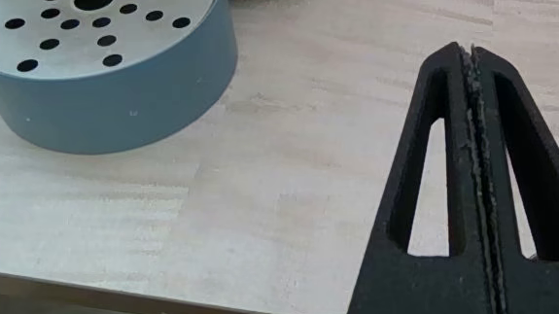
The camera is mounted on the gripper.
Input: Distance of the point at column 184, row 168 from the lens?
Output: 30.4 cm
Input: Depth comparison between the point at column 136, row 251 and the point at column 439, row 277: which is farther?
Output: the point at column 136, row 251
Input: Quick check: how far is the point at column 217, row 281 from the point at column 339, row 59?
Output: 13.4 cm
